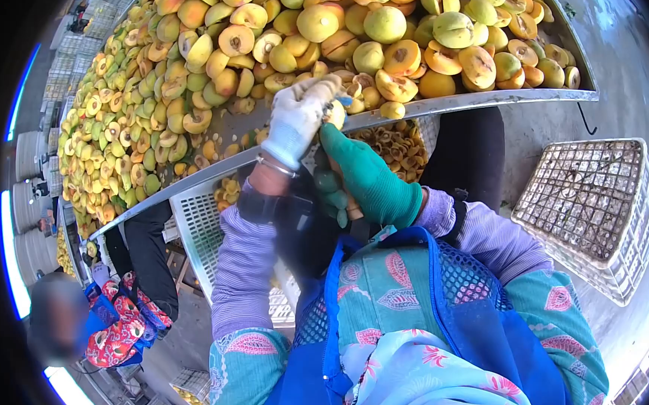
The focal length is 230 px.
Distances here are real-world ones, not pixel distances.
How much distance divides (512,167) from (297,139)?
77.6cm

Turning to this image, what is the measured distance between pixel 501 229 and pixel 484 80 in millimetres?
208

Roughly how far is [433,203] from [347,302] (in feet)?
0.450

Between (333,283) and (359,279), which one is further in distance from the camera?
(359,279)

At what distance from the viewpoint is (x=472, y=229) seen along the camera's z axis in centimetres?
22.2

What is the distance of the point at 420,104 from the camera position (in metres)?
0.273

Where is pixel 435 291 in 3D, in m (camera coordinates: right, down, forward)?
(0.088, 0.073, 0.160)

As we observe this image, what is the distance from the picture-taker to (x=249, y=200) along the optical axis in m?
0.257

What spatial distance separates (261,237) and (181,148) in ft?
1.073

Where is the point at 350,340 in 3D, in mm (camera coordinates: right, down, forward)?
(21, 128, 183)

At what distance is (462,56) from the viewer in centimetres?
22.5

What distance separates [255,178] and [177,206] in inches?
22.98

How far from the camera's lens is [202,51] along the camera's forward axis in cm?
27.9

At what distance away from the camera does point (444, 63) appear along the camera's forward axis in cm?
23.6

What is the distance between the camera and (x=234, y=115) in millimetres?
406

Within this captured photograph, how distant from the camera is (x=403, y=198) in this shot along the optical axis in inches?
8.82

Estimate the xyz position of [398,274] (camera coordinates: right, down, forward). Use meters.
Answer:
(0.077, 0.076, 0.224)

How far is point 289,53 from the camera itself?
304mm

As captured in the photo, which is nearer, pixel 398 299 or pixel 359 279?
pixel 398 299

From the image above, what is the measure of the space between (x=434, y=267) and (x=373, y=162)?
11.7cm
